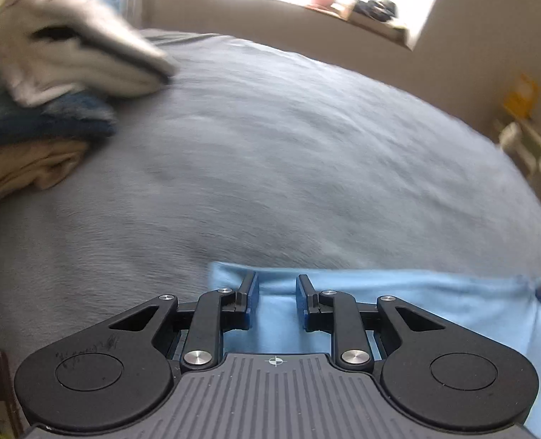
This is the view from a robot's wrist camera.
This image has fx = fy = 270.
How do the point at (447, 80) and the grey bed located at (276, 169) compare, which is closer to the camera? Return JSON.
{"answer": "grey bed located at (276, 169)"}
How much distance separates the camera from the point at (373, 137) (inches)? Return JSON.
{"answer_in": 14.9}
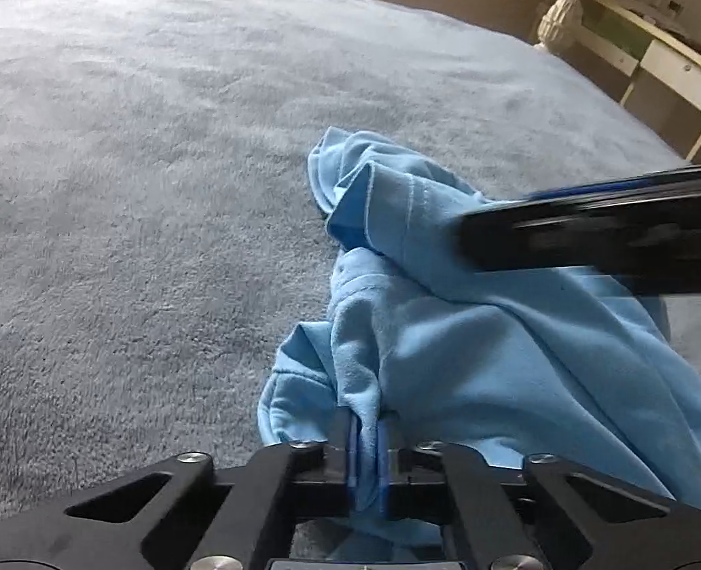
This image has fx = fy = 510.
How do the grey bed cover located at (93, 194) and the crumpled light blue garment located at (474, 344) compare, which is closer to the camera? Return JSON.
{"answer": "crumpled light blue garment"}
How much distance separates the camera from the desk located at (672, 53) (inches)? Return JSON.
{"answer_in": 41.5}
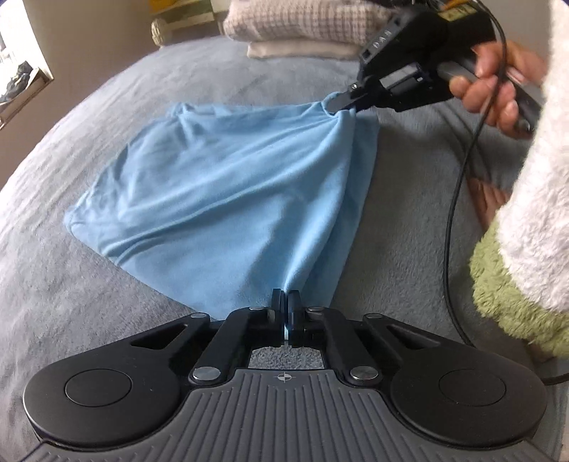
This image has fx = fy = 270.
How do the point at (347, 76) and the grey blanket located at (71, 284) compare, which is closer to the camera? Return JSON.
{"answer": "grey blanket located at (71, 284)"}
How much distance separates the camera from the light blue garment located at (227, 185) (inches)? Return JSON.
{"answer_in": 8.6}
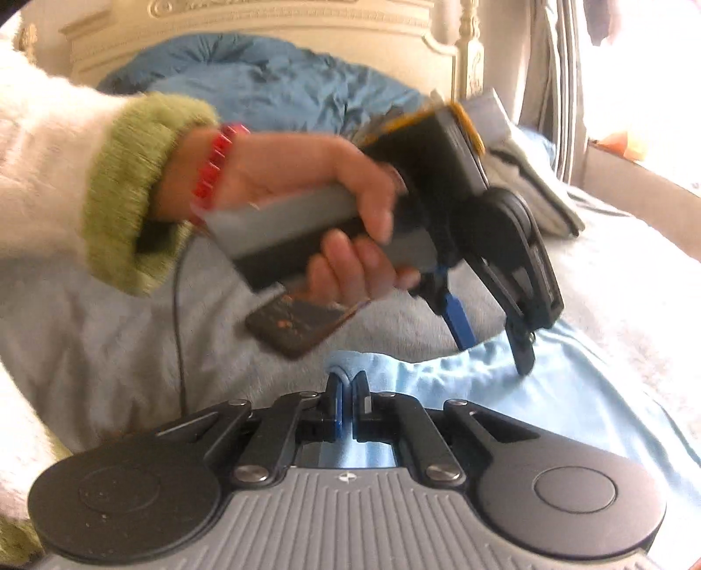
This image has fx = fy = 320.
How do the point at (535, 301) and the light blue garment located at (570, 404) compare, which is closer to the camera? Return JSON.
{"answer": "point at (535, 301)"}
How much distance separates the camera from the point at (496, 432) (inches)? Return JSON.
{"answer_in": 2.9}
